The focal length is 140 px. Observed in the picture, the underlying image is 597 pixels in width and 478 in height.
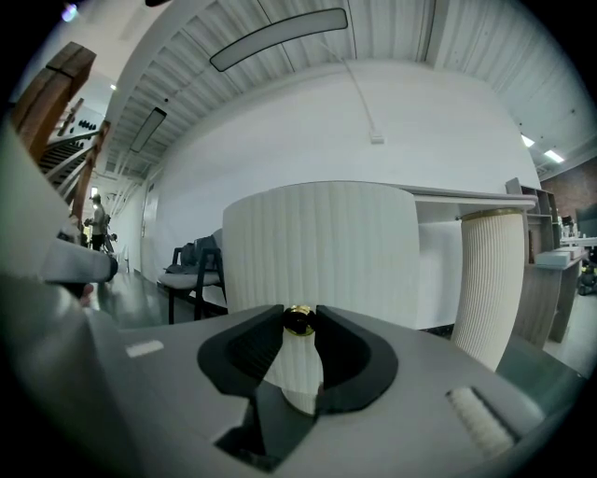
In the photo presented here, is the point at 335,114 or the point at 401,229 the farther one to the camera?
the point at 335,114

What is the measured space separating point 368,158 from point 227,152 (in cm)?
124.9

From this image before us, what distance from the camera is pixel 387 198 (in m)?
0.120

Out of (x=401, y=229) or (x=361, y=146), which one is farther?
(x=361, y=146)

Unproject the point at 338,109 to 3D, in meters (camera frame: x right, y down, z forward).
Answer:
(0.277, -0.975, 0.844)

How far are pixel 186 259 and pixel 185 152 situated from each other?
1.654 m

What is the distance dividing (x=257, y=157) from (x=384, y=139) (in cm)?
94.6

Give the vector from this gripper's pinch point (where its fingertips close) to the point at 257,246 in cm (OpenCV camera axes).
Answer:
(-3.5, -4.3, 2.4)

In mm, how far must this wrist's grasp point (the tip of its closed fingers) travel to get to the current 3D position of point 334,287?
37

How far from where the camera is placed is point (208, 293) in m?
1.096

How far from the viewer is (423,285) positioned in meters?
0.621

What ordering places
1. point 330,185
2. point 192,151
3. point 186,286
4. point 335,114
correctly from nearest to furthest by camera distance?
point 330,185, point 186,286, point 335,114, point 192,151

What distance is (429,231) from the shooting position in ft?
2.061

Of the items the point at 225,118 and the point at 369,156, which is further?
the point at 225,118

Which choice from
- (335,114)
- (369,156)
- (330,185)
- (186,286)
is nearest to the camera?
(330,185)

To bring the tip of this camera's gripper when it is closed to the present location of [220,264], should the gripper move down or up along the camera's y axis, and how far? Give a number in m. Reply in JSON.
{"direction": "down", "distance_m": 0.114}

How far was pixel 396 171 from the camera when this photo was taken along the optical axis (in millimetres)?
716

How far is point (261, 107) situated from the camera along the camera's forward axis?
42.36 inches

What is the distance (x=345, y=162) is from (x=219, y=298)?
141.9 centimetres

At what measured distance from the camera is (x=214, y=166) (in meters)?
1.193

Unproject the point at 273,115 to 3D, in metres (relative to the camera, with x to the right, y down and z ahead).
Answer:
(-0.253, -1.088, 1.017)

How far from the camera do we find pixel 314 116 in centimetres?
89.7

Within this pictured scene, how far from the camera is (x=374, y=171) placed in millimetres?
759

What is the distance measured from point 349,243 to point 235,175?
1.265m

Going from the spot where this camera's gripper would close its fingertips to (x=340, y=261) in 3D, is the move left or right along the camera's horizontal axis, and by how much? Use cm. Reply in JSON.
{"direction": "right", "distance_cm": 3.9}

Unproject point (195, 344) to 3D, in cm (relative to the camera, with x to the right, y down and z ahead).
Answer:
(-4.7, 4.7, 4.4)

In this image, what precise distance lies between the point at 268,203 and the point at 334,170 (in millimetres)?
843
